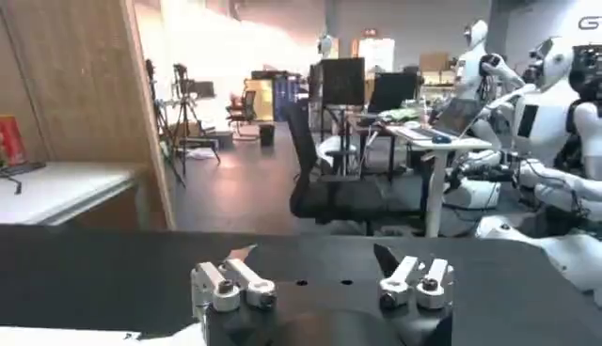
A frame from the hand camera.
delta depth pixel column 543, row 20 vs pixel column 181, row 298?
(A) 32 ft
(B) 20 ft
(B)
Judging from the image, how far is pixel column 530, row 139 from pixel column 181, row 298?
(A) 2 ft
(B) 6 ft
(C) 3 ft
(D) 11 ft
(B)
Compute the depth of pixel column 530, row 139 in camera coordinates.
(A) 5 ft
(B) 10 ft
(A)
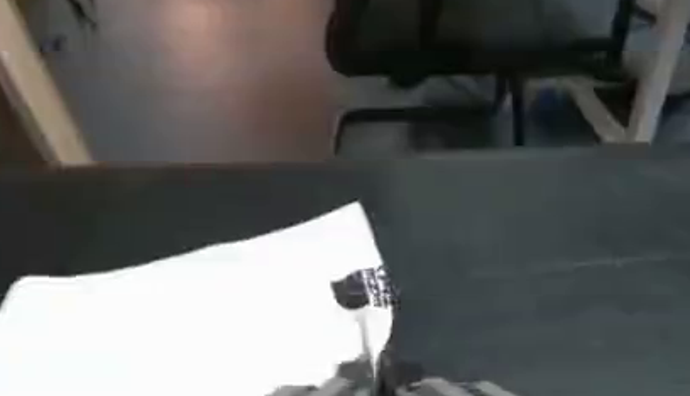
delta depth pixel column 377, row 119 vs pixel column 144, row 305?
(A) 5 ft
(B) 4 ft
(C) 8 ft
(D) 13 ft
(A)
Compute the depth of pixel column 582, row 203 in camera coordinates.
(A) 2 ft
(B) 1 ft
(B)
